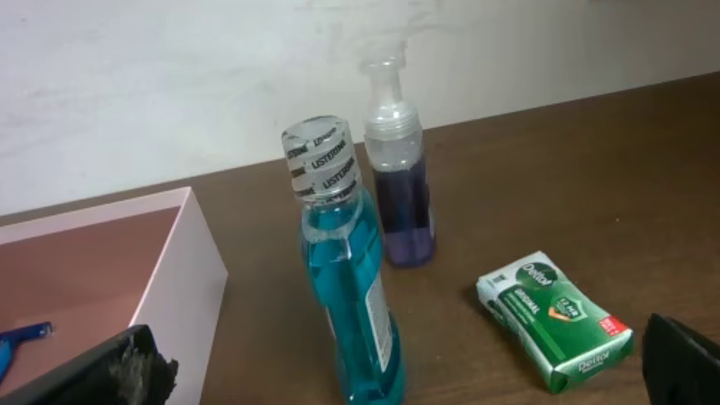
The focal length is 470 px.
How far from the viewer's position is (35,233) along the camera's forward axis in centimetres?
38.6

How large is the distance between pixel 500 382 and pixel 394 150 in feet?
0.552

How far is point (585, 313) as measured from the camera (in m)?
0.272

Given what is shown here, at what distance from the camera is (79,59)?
562 mm

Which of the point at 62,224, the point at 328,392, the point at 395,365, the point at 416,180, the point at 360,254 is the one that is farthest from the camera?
the point at 62,224

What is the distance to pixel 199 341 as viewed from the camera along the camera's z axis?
1.093ft

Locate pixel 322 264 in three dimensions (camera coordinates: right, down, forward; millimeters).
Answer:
(-17, 28, 216)

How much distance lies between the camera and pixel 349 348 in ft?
0.800

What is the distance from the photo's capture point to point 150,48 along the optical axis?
0.557 m

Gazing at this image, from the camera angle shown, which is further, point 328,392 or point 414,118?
point 414,118

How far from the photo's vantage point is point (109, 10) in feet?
1.752

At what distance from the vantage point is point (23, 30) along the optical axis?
0.543 metres

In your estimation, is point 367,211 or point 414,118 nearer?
point 367,211

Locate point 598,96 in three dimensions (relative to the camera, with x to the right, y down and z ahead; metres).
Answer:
(0.325, -0.144, 0.611)

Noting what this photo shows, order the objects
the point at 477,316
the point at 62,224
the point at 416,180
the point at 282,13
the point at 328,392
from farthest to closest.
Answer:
the point at 282,13 > the point at 62,224 > the point at 416,180 > the point at 477,316 > the point at 328,392

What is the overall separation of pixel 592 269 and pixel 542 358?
0.118 meters

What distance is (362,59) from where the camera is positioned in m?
0.571

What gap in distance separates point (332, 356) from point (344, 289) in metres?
0.125

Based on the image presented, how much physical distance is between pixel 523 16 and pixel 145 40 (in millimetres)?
454

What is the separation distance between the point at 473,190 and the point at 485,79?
0.192 meters

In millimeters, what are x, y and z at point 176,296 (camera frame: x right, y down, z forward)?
(-117, 60, 307)

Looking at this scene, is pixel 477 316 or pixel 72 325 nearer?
pixel 477 316

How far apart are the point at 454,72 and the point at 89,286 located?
1.503 ft
